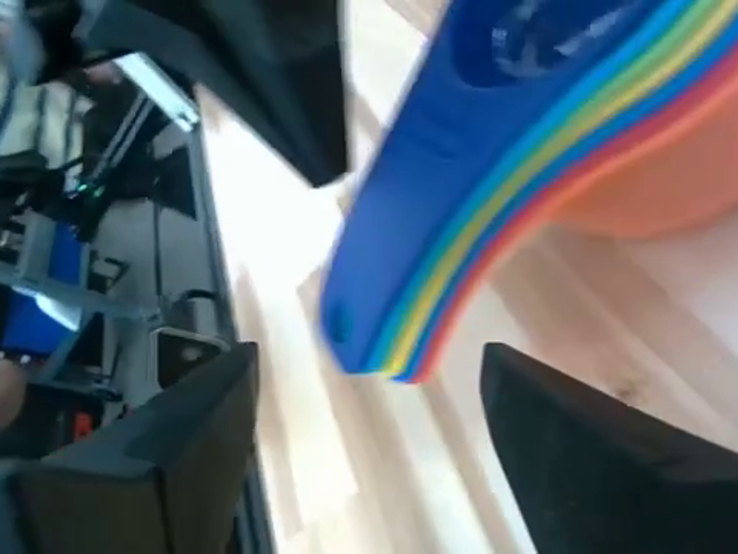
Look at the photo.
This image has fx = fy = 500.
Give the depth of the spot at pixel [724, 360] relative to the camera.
The spot at pixel [724, 360] sits about 13.1 centimeters away.

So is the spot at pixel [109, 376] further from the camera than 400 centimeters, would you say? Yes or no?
No

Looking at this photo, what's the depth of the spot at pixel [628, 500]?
6.5 centimeters, roughly.

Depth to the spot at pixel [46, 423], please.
Roughly 225.0 centimeters from the viewpoint.

